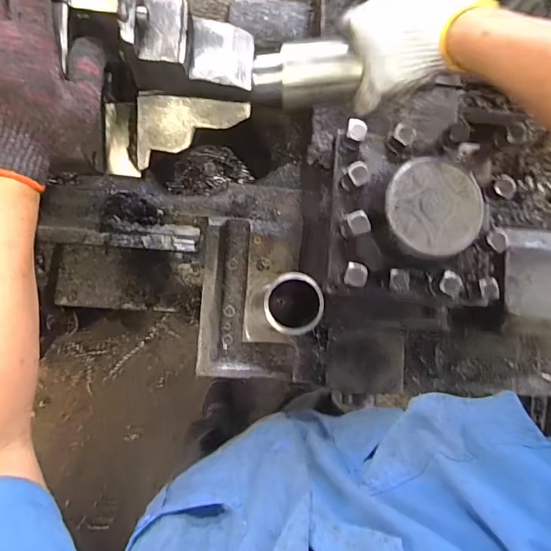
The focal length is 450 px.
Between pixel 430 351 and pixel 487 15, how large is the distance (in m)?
0.377

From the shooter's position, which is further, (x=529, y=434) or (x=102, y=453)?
(x=102, y=453)

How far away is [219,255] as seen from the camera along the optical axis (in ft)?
1.869

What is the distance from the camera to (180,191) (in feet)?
3.832

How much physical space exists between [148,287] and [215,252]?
0.148 m

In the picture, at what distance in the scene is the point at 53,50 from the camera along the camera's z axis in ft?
1.086

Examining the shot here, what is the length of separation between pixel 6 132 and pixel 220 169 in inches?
32.69

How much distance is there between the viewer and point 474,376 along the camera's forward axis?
0.583 m

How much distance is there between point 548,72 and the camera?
313 millimetres

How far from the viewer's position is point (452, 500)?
239mm

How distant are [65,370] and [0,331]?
1141 mm

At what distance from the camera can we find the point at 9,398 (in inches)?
11.98

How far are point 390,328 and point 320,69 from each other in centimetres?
30.2

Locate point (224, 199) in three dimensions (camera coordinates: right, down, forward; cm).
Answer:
(-6.7, -10.0, 59.7)

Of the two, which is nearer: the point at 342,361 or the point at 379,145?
the point at 379,145

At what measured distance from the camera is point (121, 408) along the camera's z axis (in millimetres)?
1357

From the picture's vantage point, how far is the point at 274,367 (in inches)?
22.09

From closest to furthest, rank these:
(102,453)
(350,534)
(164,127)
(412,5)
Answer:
1. (350,534)
2. (412,5)
3. (164,127)
4. (102,453)

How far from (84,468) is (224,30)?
129.2 cm

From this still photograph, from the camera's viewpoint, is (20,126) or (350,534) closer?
(350,534)

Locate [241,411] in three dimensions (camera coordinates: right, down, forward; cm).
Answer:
(-10.2, 40.7, 134.5)

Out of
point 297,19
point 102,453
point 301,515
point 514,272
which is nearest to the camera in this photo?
point 301,515

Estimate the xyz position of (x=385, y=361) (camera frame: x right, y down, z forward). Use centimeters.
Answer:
(13.5, 10.6, 55.3)
